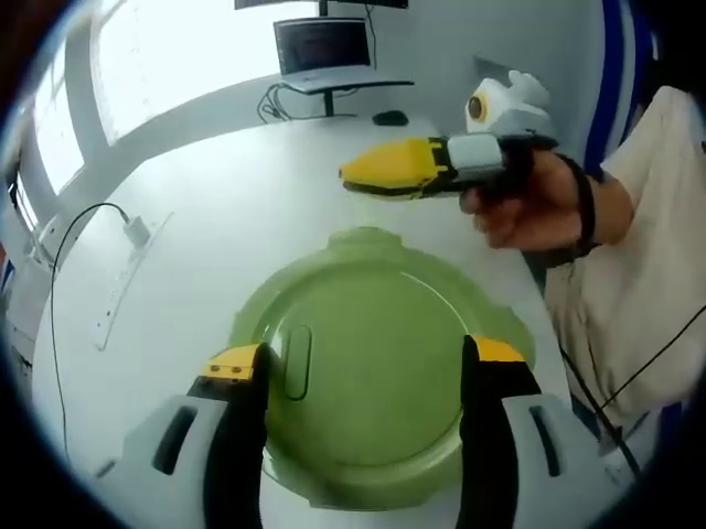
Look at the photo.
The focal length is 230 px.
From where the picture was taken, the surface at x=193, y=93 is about 799 mm away.
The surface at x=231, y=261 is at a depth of 255 mm.
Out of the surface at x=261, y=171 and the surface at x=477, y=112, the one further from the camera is the surface at x=261, y=171.
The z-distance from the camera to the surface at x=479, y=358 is 87 mm.
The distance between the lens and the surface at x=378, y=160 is 124 mm.
